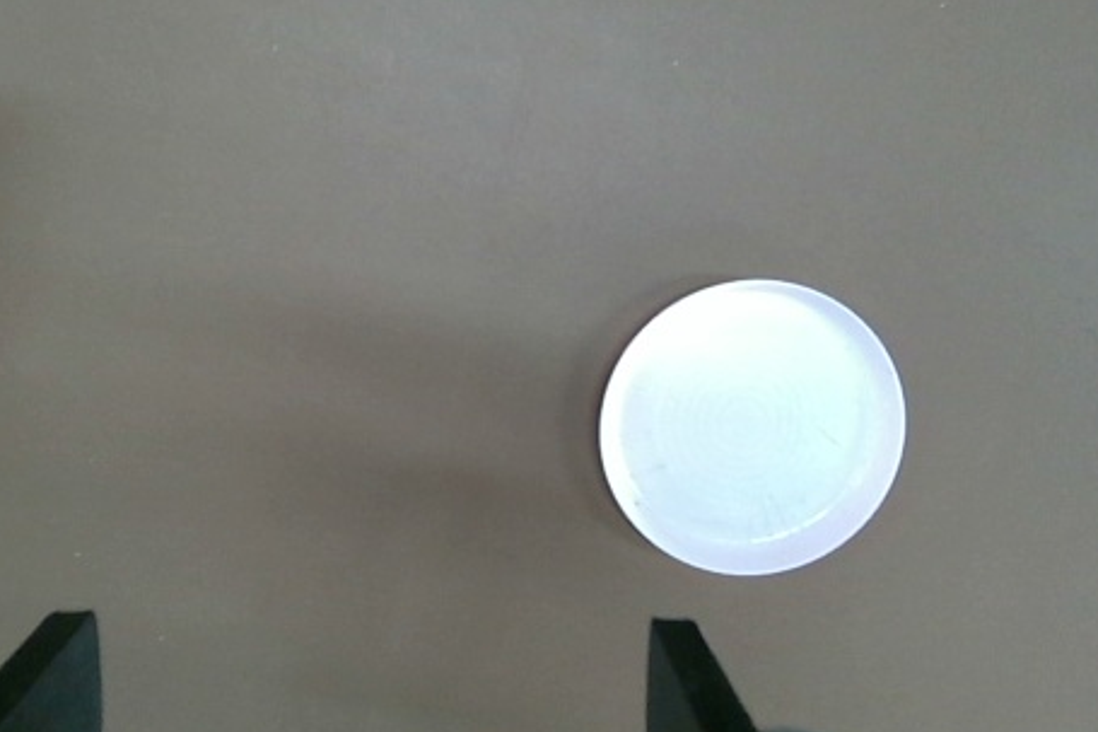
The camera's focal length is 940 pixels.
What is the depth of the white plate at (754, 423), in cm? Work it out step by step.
True size: about 19.0 cm
Opposite edges: (599, 428), (906, 428)
Size in pixels = 906 - 599 = 307 px
Distance = focal length * true size / size in pixels = 940 * 19.0 / 307 = 58.2 cm
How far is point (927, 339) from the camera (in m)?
0.581
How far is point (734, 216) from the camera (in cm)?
57.4
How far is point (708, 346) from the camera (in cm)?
58.1
